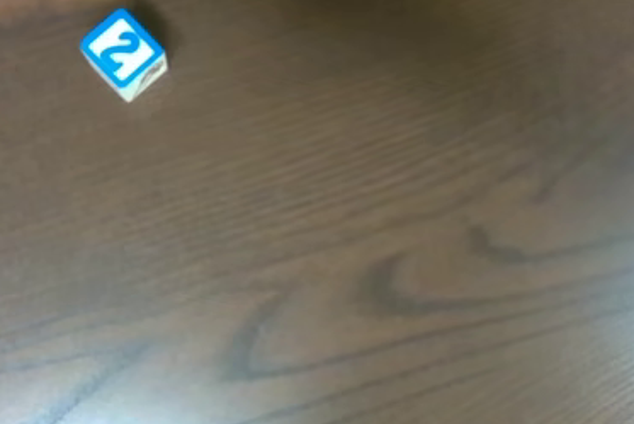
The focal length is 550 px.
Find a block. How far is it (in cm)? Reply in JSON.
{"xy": [124, 53], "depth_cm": 27.1}
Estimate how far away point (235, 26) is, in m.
0.312
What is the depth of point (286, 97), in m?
0.322
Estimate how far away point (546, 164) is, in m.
0.366
